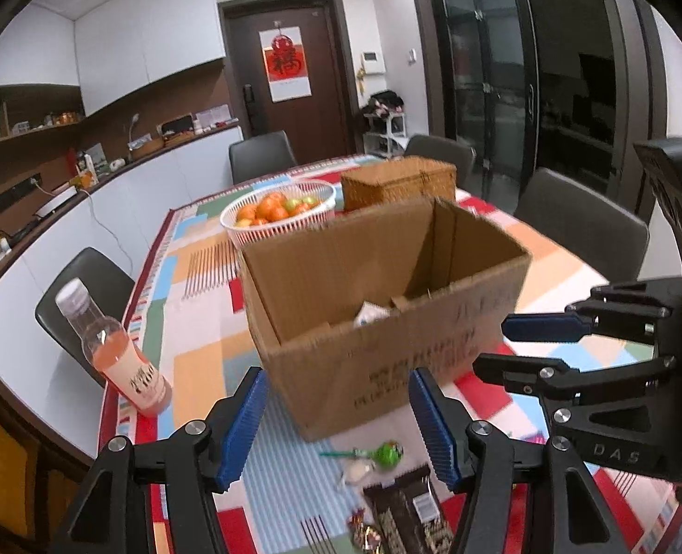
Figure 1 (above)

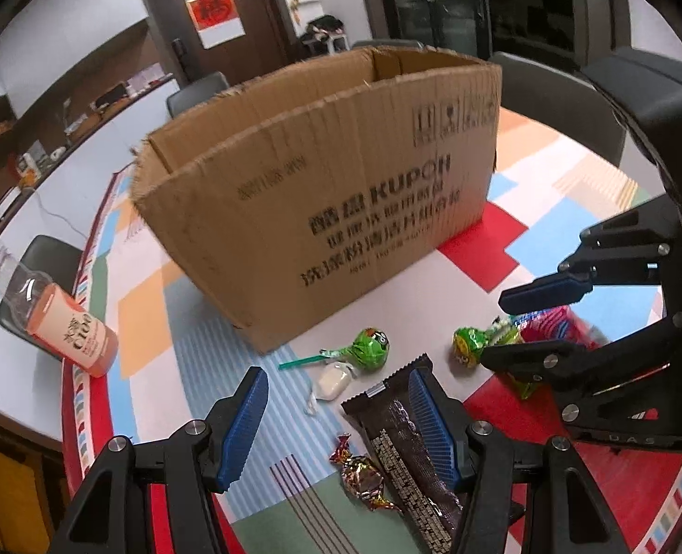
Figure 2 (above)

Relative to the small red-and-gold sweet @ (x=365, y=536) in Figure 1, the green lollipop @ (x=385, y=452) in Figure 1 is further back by 55mm.
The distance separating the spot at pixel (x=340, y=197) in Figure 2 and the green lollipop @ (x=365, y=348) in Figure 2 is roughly 92mm.
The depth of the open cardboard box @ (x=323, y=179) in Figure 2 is 134mm.
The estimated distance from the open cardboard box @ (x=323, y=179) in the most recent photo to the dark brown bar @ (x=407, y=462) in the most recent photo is 158mm.
